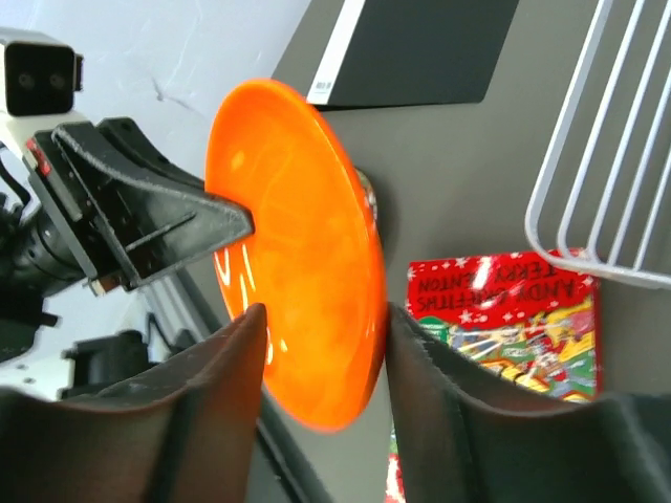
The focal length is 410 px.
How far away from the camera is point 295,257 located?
8.05 inches

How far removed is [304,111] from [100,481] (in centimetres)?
11.6

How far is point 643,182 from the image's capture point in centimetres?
25.6

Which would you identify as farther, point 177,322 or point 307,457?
point 177,322

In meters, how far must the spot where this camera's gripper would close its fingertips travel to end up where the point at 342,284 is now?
0.03

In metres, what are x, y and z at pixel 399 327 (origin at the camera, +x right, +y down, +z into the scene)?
(0.019, 0.021, 0.118)

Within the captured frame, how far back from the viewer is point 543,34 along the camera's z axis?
0.33m

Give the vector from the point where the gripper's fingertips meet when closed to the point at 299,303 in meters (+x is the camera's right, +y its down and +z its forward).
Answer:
(-0.014, 0.004, 0.054)

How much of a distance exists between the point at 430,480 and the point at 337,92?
0.47 meters

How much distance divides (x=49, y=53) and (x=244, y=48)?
0.49 meters

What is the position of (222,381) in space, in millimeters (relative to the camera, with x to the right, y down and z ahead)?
(-23, 26, 85)

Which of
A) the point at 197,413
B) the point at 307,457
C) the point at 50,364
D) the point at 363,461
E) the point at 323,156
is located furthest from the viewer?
the point at 50,364

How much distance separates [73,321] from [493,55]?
0.76 m

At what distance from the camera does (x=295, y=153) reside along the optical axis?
17.9 centimetres

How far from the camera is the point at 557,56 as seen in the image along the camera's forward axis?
12.58 inches

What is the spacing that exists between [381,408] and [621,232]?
21.7 cm

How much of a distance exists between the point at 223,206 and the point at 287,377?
3.77 inches

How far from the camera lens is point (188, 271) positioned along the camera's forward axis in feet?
2.14

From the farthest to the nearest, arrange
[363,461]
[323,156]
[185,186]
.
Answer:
[363,461] → [185,186] → [323,156]

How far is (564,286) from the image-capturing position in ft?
0.83

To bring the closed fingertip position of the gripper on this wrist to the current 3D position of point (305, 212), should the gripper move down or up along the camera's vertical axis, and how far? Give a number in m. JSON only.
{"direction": "up", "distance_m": 0.040}

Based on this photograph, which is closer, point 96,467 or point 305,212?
point 96,467

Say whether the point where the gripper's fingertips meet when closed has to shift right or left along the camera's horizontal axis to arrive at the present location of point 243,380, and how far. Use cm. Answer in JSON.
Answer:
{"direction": "left", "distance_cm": 2.0}

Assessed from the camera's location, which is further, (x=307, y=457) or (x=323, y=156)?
(x=307, y=457)

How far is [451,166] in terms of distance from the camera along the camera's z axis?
1.180ft

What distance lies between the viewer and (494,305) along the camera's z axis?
0.28m

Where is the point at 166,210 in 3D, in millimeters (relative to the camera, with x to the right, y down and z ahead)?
(-96, -26, 233)
